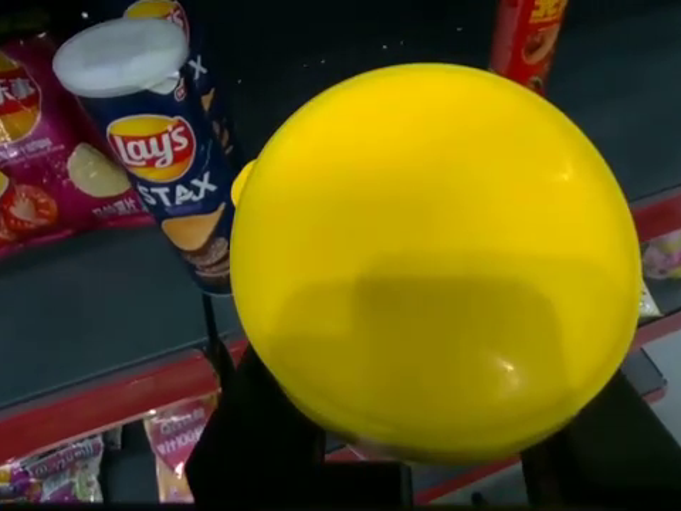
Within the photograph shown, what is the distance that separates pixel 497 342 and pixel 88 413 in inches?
15.96

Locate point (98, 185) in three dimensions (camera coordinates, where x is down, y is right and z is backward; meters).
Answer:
(-0.061, -0.210, -0.426)

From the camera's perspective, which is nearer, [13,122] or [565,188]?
[565,188]

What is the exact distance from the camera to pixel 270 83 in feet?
1.82

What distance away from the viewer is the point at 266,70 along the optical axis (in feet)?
1.84

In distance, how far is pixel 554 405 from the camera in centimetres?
5.8

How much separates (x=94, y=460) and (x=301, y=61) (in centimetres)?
64.0

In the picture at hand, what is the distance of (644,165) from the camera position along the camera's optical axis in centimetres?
44.4

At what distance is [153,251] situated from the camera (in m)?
0.45

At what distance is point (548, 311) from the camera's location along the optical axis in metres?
0.06

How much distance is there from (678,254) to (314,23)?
2.385ft

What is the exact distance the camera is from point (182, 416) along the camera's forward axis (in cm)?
72.4

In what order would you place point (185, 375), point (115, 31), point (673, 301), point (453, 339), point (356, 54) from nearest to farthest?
point (453, 339) < point (115, 31) < point (185, 375) < point (356, 54) < point (673, 301)

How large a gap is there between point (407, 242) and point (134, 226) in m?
0.46

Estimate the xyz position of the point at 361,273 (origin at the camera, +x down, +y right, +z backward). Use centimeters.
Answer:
(0.2, 0.3, -6.4)

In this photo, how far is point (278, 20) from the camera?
1.866 ft

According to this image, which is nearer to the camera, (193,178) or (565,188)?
(565,188)
